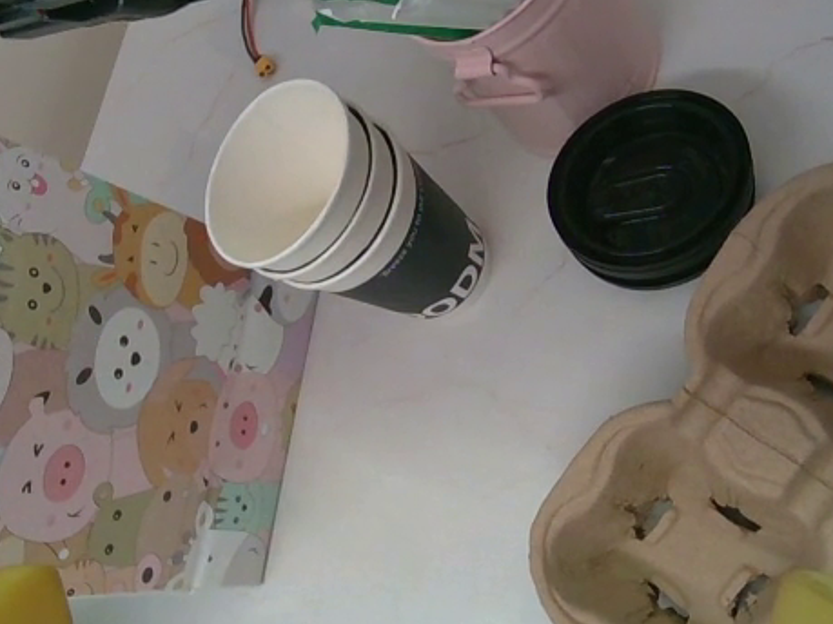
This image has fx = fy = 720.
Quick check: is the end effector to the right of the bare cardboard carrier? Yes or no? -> No
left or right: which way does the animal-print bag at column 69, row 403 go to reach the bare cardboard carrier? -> Right
